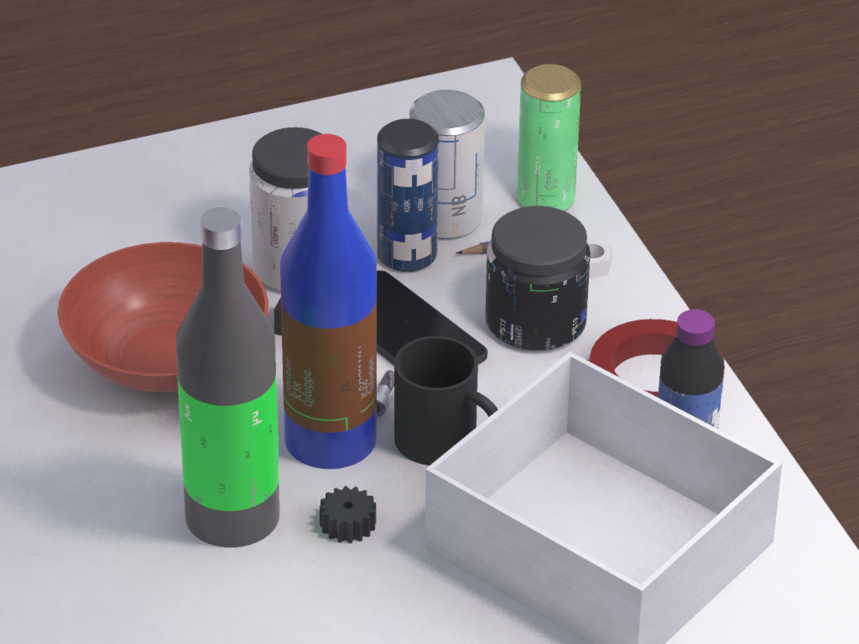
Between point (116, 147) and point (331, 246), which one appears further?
point (116, 147)

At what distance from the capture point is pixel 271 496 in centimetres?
250.7

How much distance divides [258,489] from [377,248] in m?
0.372

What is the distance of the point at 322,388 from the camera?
253.3 cm

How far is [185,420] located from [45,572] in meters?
0.170

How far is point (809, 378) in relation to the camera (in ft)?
13.074

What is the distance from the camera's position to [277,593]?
8.131 feet

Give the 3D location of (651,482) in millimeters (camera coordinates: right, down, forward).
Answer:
(180, 131, 2576)

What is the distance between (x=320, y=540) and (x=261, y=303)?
9.82 inches

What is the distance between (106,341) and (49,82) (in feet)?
5.952

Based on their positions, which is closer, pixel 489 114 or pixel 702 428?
pixel 702 428

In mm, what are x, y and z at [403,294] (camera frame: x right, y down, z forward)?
(-22, -24, 2750)

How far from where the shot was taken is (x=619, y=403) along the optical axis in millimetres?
2559

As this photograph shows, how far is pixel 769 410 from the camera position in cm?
393.8

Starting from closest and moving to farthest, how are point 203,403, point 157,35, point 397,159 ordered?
point 203,403
point 397,159
point 157,35

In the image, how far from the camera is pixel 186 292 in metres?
2.732

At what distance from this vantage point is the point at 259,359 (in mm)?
2407
